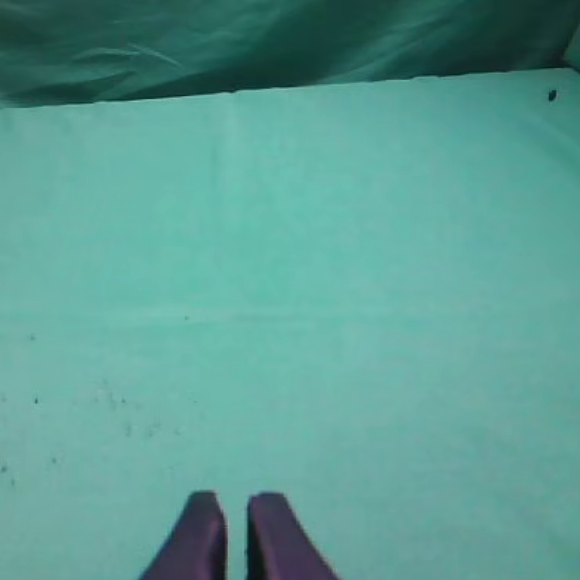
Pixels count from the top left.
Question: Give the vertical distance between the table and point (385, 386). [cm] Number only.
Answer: 0.0

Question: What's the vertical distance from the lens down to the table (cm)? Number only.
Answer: 23.7

